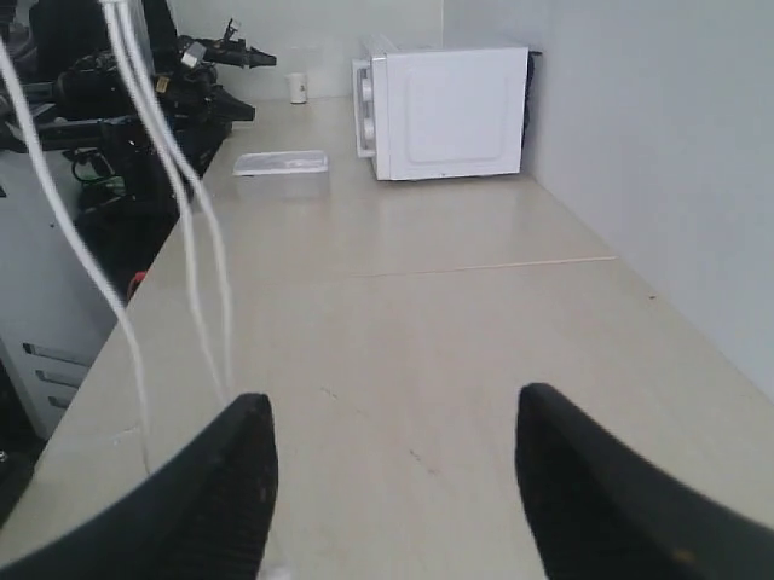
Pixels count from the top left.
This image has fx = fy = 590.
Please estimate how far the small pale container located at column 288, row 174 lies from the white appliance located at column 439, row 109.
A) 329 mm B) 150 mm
A
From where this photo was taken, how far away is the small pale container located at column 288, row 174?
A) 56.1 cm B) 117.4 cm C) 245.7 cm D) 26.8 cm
B
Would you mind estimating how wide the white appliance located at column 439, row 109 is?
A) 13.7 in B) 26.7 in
A
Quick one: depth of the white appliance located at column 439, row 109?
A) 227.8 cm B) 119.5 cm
B
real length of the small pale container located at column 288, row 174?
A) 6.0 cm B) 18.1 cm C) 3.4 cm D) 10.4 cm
B
